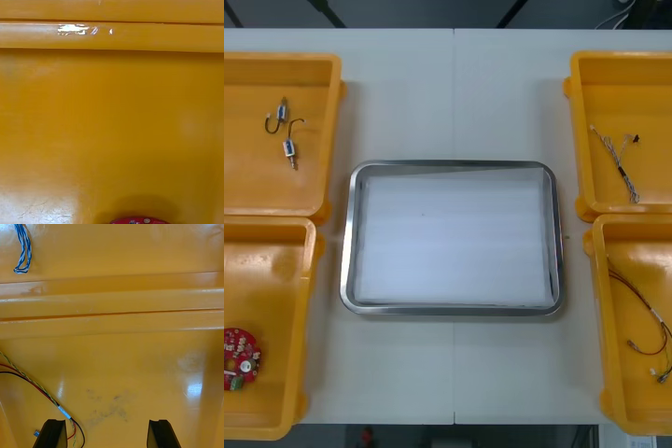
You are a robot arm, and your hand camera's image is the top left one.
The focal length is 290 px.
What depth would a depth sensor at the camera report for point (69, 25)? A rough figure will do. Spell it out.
Six inches.
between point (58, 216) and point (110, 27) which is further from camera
Point (58, 216).
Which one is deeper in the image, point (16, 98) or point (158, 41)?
Point (16, 98).
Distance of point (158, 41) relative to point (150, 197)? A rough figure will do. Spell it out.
Six inches.
